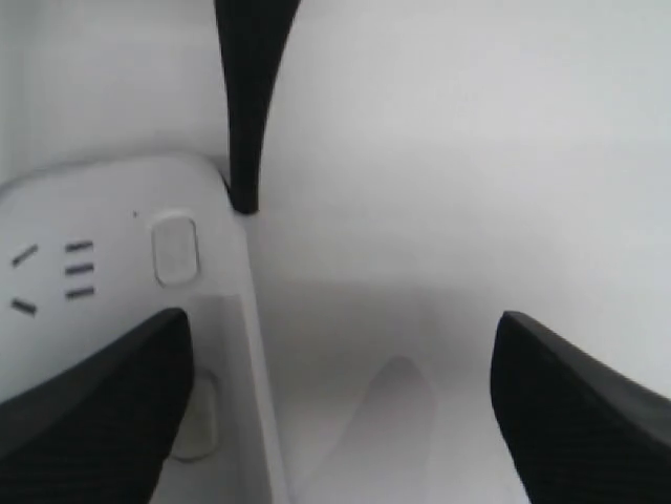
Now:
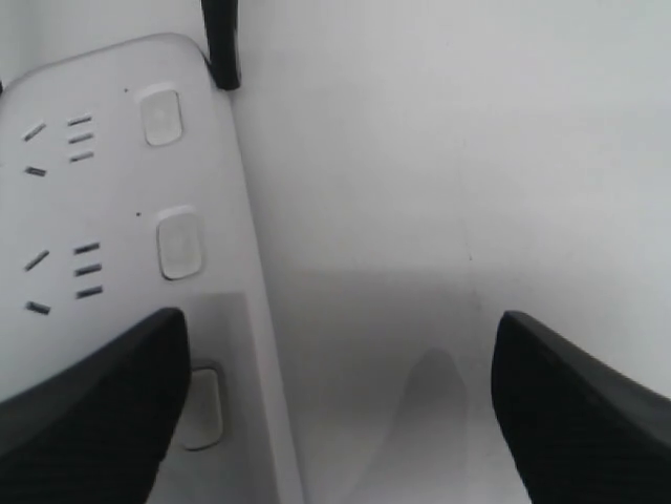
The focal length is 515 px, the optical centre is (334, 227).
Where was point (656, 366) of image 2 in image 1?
out of view
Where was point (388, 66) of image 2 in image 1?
[428, 215]
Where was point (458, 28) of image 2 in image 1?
[500, 182]
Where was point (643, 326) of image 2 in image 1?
out of view
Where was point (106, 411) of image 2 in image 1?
on the gripper
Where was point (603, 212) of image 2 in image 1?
hidden
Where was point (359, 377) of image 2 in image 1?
out of view
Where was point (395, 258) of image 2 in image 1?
[434, 438]
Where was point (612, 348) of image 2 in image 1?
out of view
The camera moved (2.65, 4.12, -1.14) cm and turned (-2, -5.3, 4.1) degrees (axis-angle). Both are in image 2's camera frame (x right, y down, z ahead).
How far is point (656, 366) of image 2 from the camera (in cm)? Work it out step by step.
Same point in image 1: out of view, so can't triangulate
Depth by eye ≈ 13.7 cm
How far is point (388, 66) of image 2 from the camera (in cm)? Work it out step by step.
Same point in image 1: (428, 215)
Lens distortion: small
Corrected for the turn = (428, 215) rotated by (2, 5.3, -4.1) degrees = (477, 188)
Parallax in y = 188 − 66 = 122 px
Pixels from centre = 188 − 227 = -39 px
Depth = (focal length × move down − pixels from centre × move ahead) ÷ parallax = (515 × 4.12 − (-39) × (-1.14)) ÷ 122 = (2121.8 − 44.46) ÷ 122 = 2077.34 ÷ 122 = 17.0 cm
